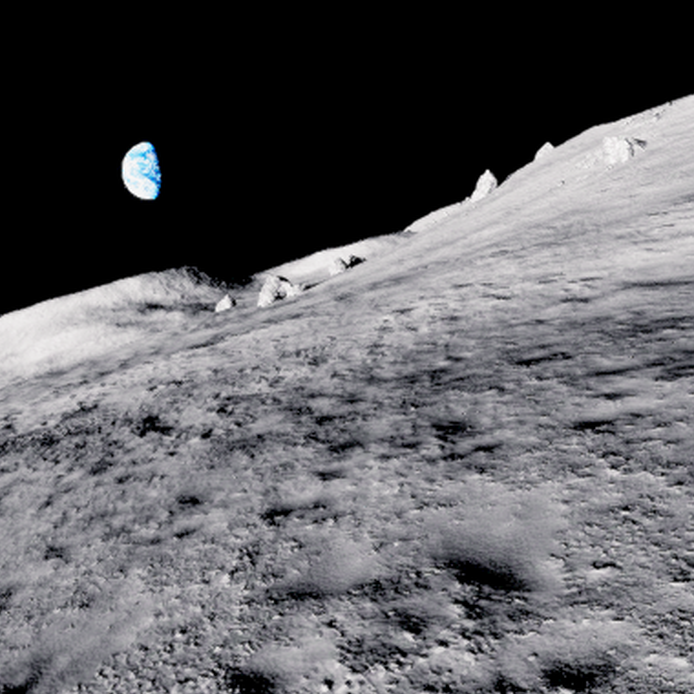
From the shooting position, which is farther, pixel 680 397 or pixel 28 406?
pixel 28 406

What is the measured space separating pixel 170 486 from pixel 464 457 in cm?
555

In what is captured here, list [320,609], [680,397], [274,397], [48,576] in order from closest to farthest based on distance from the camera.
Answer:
[320,609] → [680,397] → [48,576] → [274,397]

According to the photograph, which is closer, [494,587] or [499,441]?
[494,587]

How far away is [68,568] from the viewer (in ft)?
26.5

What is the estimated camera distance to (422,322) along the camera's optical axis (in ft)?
65.7

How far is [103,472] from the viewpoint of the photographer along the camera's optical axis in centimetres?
1331

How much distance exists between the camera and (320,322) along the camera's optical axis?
2998 centimetres

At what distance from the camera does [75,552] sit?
863 cm

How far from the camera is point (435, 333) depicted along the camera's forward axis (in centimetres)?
1743

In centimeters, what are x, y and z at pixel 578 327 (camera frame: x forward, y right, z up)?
(1238, 514, 41)

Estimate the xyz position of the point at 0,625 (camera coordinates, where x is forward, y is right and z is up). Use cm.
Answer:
(700, -379, -312)

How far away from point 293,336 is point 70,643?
22342 mm

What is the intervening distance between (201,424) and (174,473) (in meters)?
3.99

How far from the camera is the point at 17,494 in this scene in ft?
45.6

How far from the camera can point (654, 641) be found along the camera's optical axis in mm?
3322

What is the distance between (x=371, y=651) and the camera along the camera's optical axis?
422 cm

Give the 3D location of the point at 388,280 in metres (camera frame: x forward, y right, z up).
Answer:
(41.87, 3.15, 4.71)

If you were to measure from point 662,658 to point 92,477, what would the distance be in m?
12.3

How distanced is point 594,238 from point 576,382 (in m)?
18.3

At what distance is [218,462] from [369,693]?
7.56 m

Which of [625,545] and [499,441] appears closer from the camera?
[625,545]

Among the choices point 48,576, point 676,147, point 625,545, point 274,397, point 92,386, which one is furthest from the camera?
point 676,147
